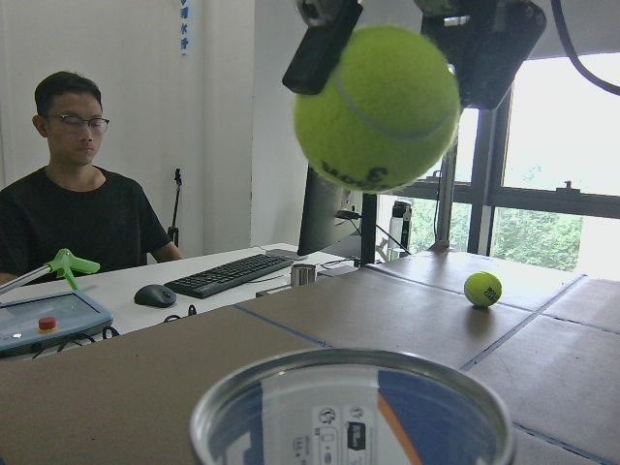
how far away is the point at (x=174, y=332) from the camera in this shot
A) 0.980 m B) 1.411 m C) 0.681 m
C
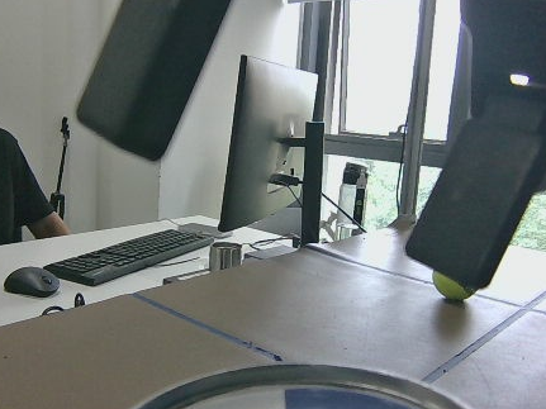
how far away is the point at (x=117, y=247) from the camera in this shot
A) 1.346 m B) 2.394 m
A
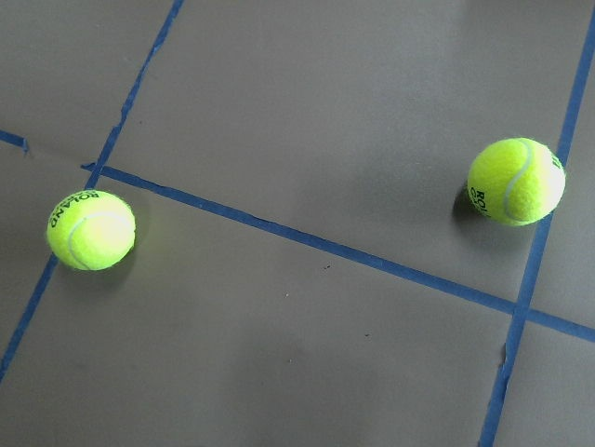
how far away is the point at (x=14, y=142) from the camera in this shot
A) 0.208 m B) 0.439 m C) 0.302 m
B
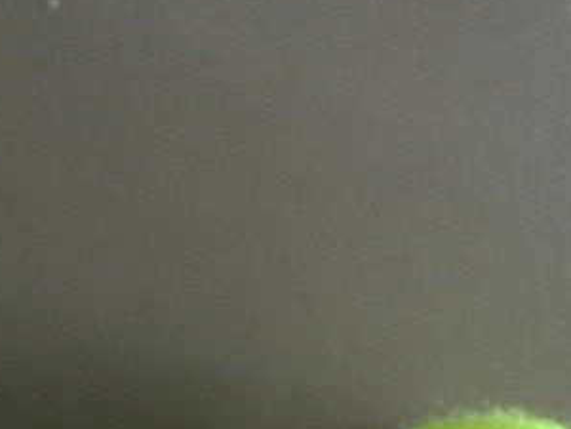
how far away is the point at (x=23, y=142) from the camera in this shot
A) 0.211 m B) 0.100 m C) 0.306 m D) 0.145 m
D
